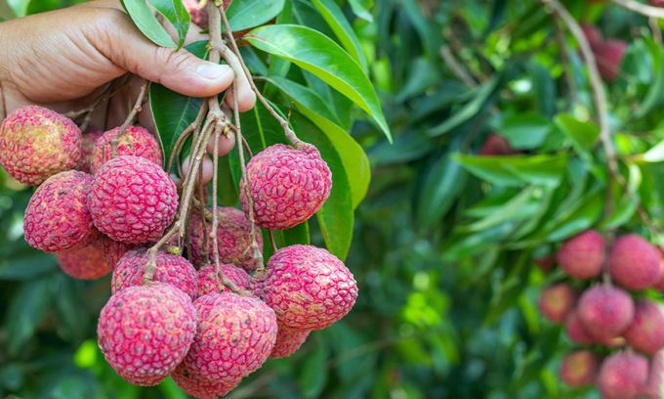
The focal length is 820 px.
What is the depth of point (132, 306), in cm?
25.1
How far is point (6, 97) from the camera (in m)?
0.361
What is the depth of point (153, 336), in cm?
24.9
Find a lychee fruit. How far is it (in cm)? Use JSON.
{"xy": [307, 288], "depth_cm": 27.1}
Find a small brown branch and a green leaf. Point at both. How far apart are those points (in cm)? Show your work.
Small brown branch: at (129, 117), depth ≈ 29.1 cm
Green leaf: at (321, 64), depth ≈ 31.6 cm
Difference across the image ≈ 7.2 cm
Depth difference = 31.6 - 29.1 = 2.5 cm
Total distance = √(difference across the image² + depth difference²) = √(7.2² + 2.5²) = 7.6 cm
